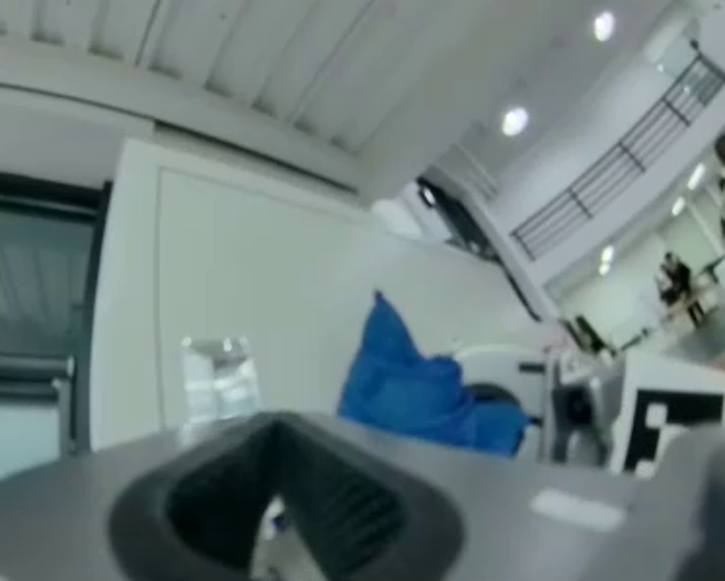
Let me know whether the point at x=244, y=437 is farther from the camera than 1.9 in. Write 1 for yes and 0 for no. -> 1
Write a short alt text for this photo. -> A tilted wrist-camera view of a blue cloth and a clear object in front of a pale panel in a large indoor space.
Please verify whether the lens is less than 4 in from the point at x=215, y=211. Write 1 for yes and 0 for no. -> 0
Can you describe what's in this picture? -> A blurry, tilted view from a gripper shows a crumpled blue cloth, a clear object and a pale panel, with ceiling lights, a railing and people in the background.
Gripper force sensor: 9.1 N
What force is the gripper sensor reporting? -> 9.1 N
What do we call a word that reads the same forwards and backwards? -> A word that reads the same in both directions is called a palindrome.
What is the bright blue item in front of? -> A pale panel
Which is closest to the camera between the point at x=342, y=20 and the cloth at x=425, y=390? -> The cloth at x=425, y=390.
